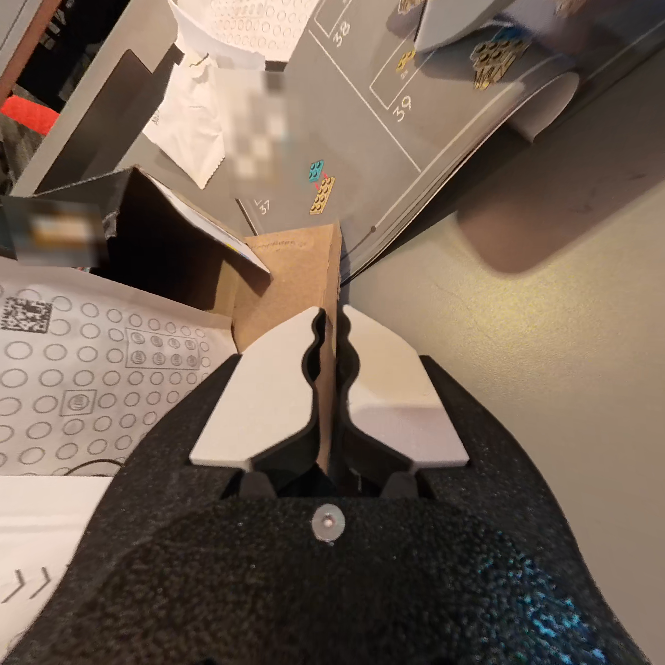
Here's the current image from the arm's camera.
Q1. How far into the scene is the booklet at (360, 144), counting from the camera, in cm?
A1. About 15 centimetres.

Q2. How far into the scene is the opened cardboard box at (287, 280), counting from the camera, in cm?
A2. About 17 centimetres.

Q3. How far into the scene is the grey worktop at (522, 360), counting from the camera, in cm?
A3. About 12 centimetres.

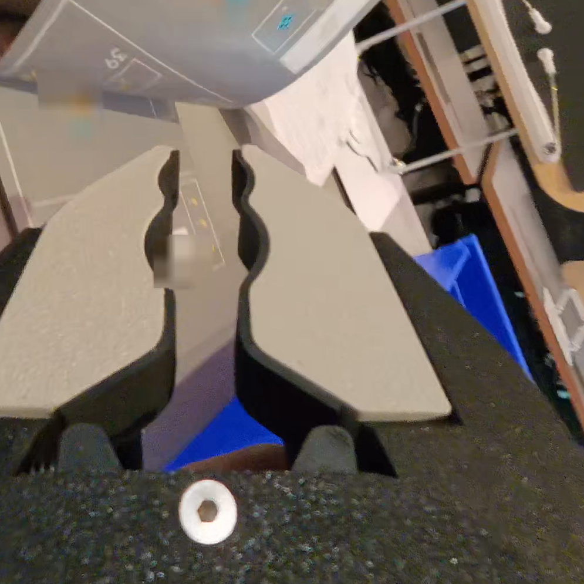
Q4. How far into the scene is the point at (115, 267), counting from the camera, in cm?
A4. About 8 centimetres.

Q5. How far into the scene is the point at (125, 247), counting from the camera, in cm?
A5. About 9 centimetres.

Q6. How far into the scene is the point at (544, 385), counting from the camera, in cm?
A6. About 202 centimetres.

